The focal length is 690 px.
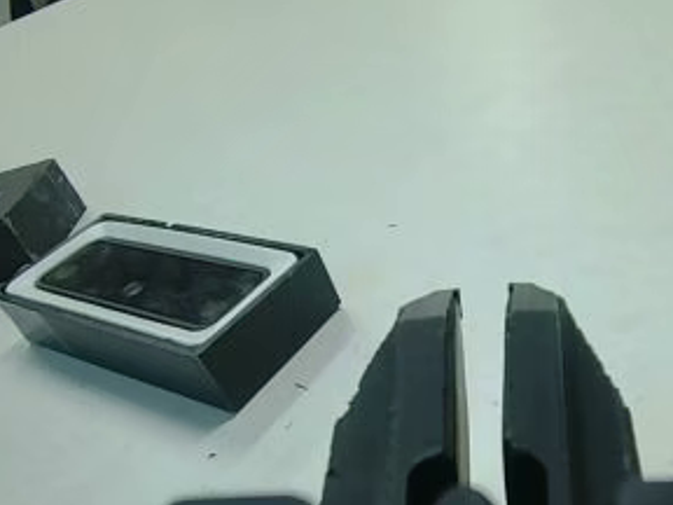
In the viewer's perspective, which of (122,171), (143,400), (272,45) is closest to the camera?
(143,400)

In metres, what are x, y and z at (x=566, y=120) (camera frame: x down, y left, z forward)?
(-0.054, -0.091, 0.273)

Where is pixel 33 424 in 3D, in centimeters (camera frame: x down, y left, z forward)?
(5.1, 8.8, 22.3)

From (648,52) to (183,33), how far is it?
387 mm

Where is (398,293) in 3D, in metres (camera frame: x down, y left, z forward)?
(0.012, -0.019, 0.214)

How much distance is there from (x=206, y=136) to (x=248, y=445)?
0.768ft

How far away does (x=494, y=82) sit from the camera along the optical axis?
0.328 metres

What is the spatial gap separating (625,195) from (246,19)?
1.362ft

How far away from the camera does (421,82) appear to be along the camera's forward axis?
356mm

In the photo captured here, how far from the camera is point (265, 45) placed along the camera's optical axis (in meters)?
0.496

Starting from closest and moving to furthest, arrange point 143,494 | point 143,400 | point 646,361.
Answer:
point 646,361
point 143,494
point 143,400

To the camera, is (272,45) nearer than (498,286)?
No

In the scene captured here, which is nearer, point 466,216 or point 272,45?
point 466,216

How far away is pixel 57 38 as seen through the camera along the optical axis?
0.717 m

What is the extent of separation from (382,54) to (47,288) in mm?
238

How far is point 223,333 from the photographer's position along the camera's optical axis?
190 millimetres

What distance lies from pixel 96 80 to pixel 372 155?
1.011ft

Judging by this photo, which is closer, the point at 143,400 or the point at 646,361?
the point at 646,361

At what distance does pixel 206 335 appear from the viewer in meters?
0.191

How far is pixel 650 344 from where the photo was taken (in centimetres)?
15.9

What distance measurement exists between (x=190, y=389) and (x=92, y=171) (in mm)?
222

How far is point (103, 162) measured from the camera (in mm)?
399

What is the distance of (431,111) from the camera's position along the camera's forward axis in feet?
1.060
